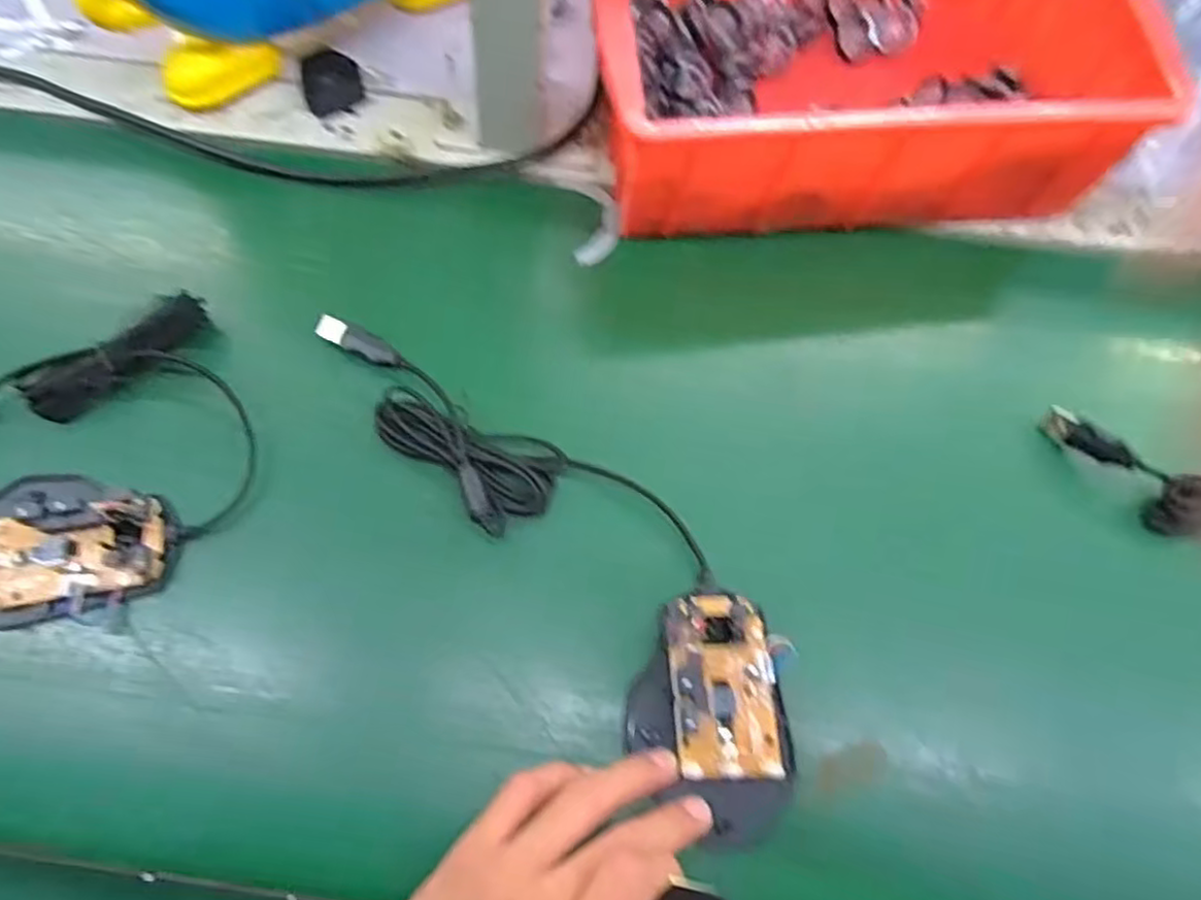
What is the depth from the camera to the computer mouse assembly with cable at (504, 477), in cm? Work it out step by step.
Edges: (333, 316), (745, 846)
Actual size across the line of sight ≈ 32.8 cm
Apparent size = √((745 − 333)² + (846 − 316)²) = 671 px
Focal length ≈ 700 px
Depth = focal length × actual size / apparent size = 700 × 32.8 / 671 = 34.2 cm
